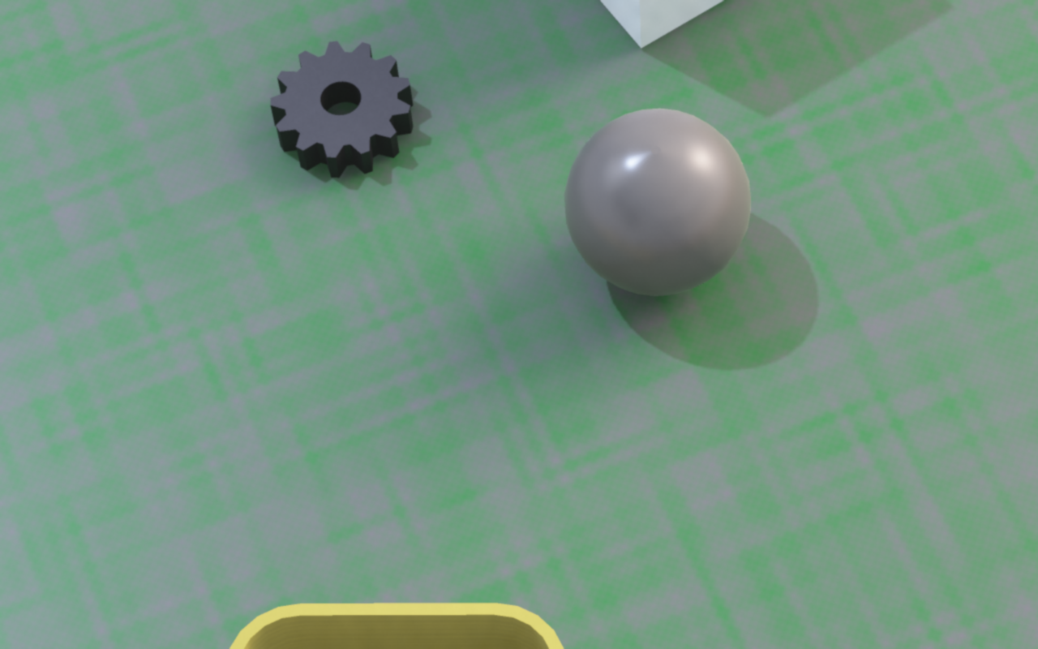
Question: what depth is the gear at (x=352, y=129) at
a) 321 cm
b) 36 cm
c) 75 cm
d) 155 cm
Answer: c)

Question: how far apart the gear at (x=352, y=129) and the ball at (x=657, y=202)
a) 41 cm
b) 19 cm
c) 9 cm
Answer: c)

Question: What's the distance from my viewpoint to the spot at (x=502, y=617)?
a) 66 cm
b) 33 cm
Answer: a)

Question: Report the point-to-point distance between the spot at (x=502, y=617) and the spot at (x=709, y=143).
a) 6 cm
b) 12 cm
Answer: b)

